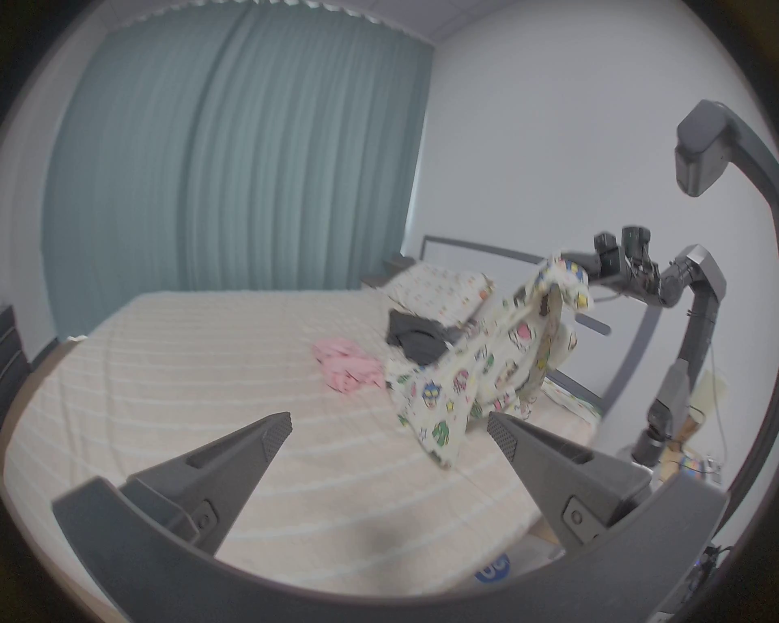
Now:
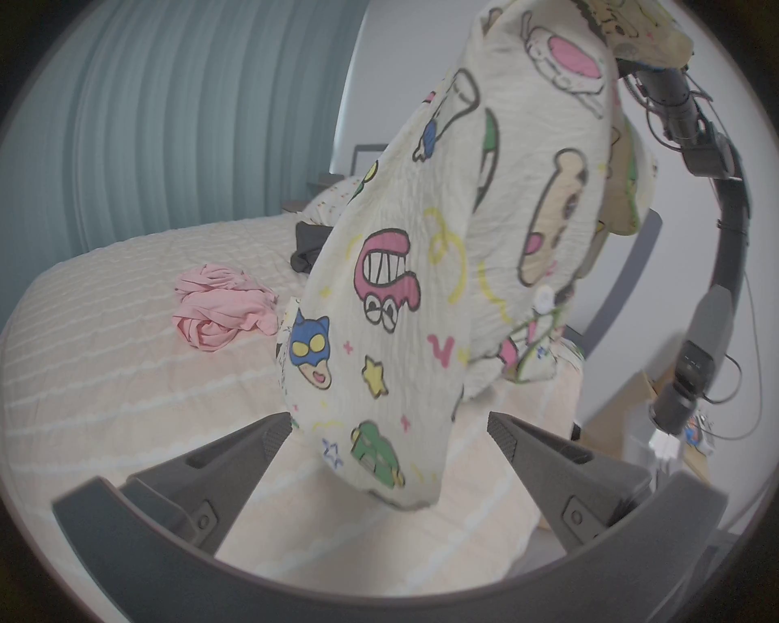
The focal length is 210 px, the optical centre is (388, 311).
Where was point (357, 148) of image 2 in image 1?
[425, 238]
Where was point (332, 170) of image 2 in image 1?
[403, 253]
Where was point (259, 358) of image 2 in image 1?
[380, 400]
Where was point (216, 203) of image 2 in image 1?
[311, 272]
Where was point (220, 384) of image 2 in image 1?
[359, 413]
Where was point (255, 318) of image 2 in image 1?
[373, 376]
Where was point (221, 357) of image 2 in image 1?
[354, 398]
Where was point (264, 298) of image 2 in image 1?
[378, 365]
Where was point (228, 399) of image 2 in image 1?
[365, 421]
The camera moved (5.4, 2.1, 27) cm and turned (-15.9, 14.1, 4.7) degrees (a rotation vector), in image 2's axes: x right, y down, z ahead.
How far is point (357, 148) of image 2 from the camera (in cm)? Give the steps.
Same point in image 1: (425, 238)
Lens distortion: too large to triangulate
Depth ≈ 109.2 cm
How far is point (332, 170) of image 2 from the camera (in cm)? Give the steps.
Same point in image 1: (403, 253)
Lens distortion: too large to triangulate
Depth ≈ 135.1 cm
